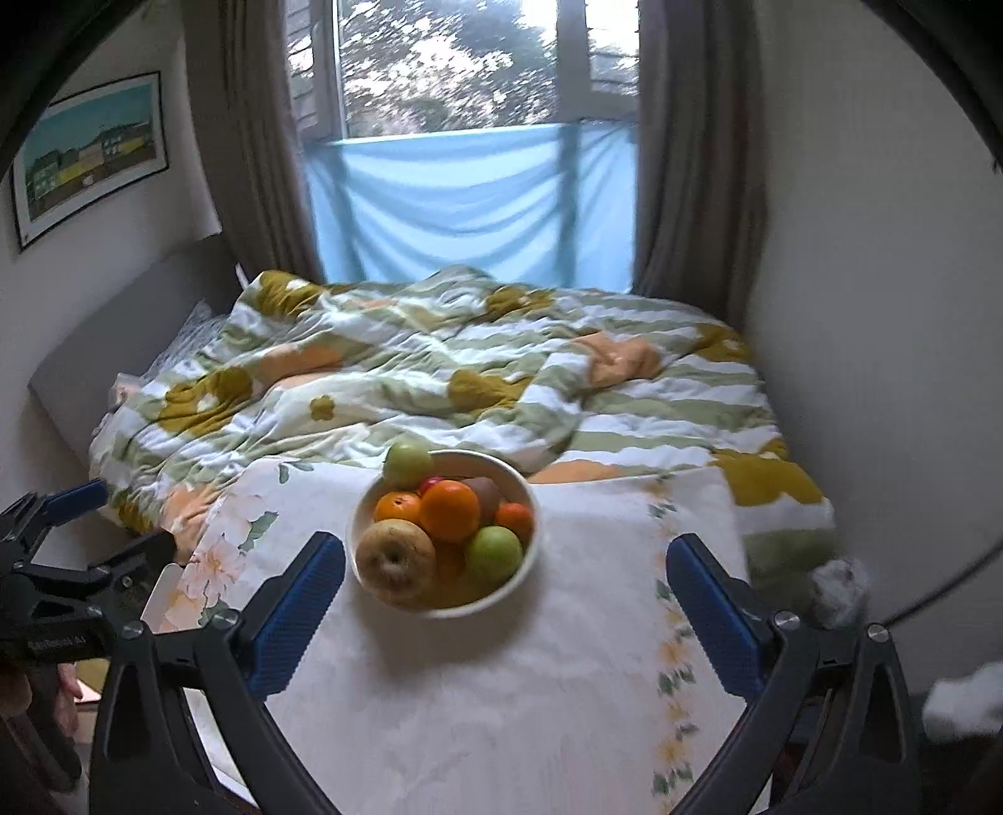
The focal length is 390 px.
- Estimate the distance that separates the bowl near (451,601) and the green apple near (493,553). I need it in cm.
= 6.7
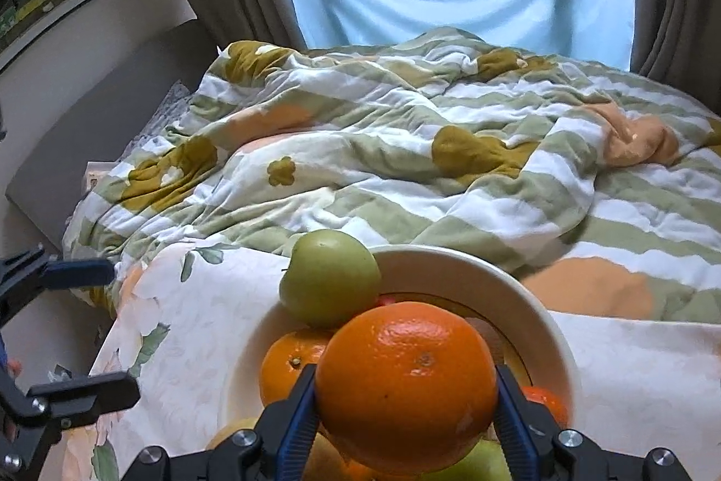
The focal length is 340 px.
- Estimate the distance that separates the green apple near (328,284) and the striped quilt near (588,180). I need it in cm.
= 49.8
